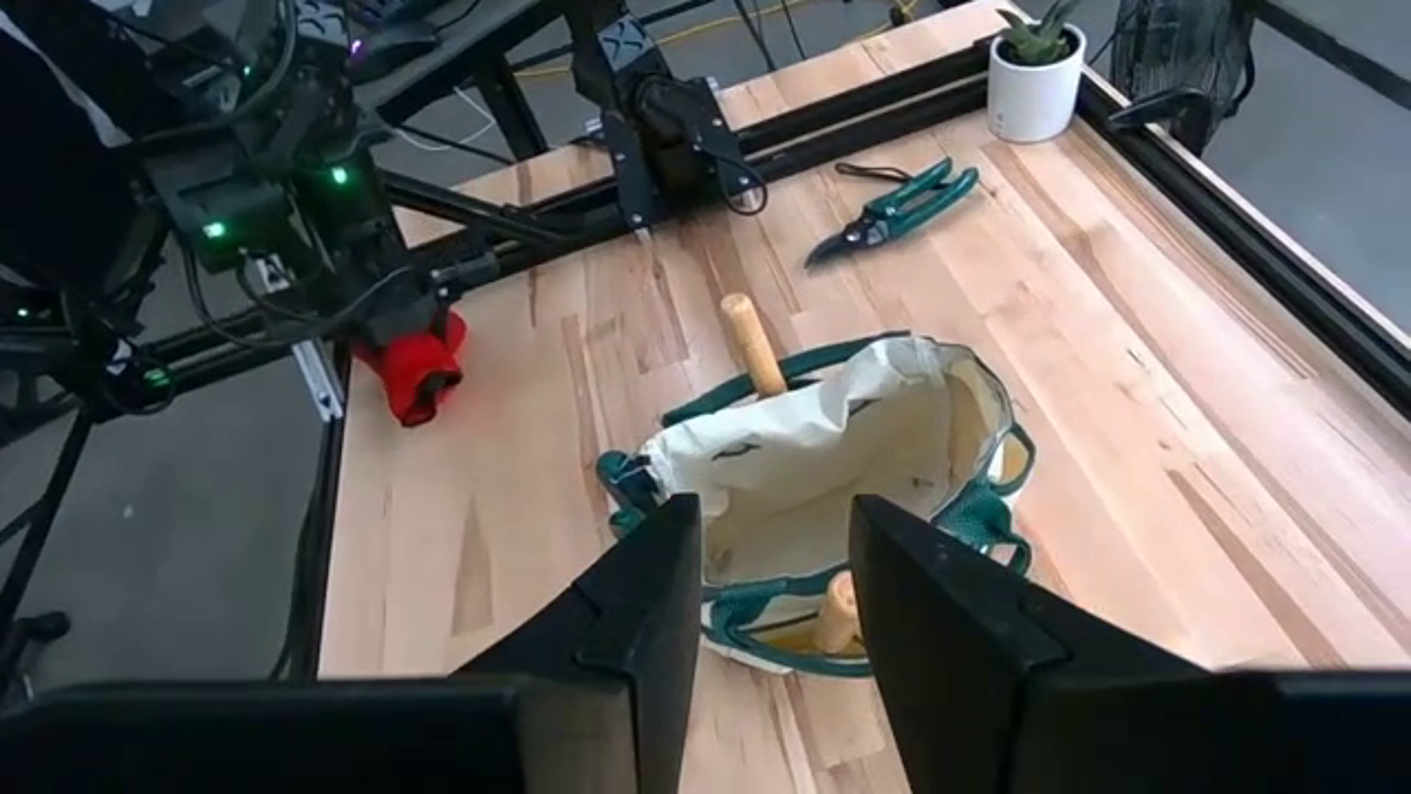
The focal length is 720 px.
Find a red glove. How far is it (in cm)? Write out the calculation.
Position in the image: (413, 365)
Edge pixels: (409, 335), (436, 412)
Span in the image = sqrt((436 - 409)^2 + (412 - 335)^2) = 82 px
Actual span ≈ 6.8 cm
Distance = focal length * actual span / span in the image = 720 * 6.8 / 82 = 59.7 cm
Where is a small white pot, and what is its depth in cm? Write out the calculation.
Position in the image: (1030, 89)
Edge pixels: (988, 83), (1079, 83)
Span in the image = 1079 - 988 = 91 px
Actual span ≈ 7.4 cm
Distance = focal length * actual span / span in the image = 720 * 7.4 / 91 = 58.5 cm
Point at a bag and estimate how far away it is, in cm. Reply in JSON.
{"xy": [898, 431], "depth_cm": 39.9}
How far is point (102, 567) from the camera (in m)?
1.760
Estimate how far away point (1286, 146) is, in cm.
167.2
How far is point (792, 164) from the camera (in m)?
0.694
